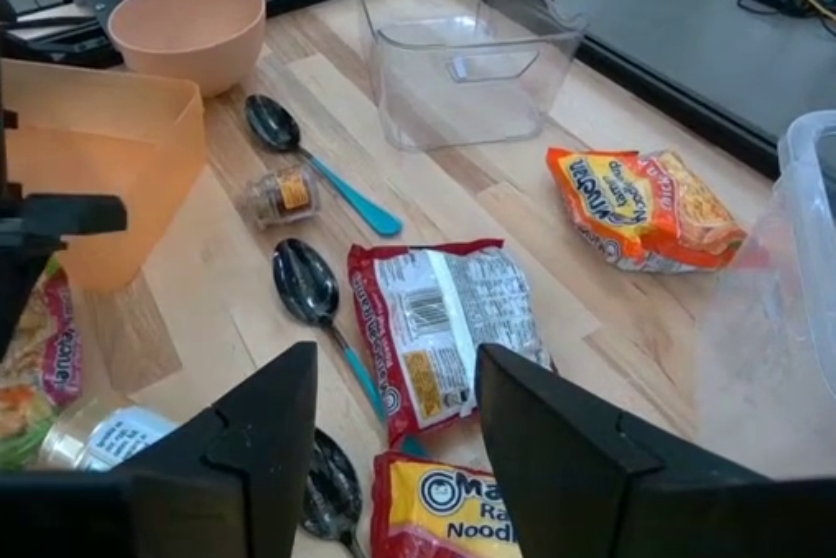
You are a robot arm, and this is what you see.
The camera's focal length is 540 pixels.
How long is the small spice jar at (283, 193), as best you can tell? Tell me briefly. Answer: My estimate is 2.3 inches.
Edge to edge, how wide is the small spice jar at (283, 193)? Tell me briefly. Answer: 1.5 inches, roughly.
